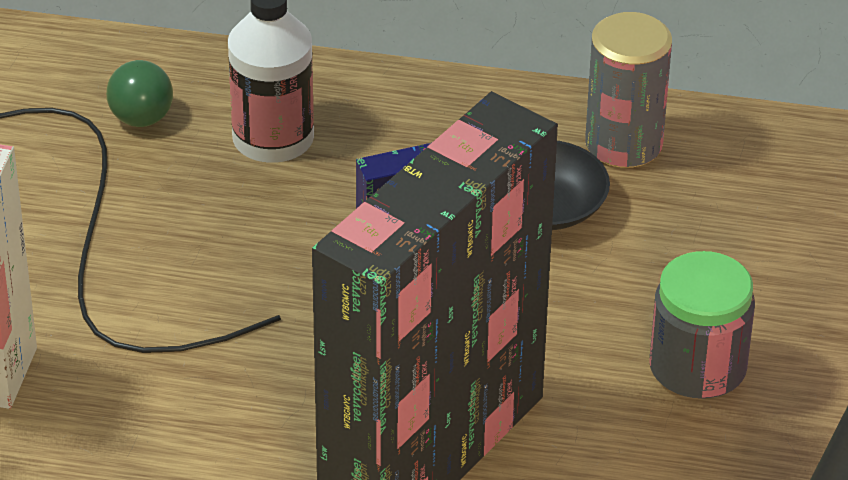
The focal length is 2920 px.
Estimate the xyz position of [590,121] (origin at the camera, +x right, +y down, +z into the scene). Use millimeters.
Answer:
(140, -99, 2451)

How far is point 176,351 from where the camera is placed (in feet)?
7.548

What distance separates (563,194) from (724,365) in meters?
0.261

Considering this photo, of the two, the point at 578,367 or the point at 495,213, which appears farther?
the point at 578,367

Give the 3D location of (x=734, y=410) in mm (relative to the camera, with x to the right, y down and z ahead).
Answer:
(240, 132, 2262)

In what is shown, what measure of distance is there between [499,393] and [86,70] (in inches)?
22.20

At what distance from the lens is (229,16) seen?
3.622 m

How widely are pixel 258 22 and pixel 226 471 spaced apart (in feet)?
1.301

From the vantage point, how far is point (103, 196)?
2432mm

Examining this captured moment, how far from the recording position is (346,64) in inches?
100.78

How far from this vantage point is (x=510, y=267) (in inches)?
83.24

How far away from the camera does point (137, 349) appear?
90.48 inches

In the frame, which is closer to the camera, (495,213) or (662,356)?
(495,213)

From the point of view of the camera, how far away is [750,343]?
2315 mm

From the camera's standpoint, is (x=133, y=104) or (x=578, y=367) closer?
(x=578, y=367)

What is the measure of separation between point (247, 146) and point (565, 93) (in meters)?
0.285

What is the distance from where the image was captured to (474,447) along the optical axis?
220.2 cm
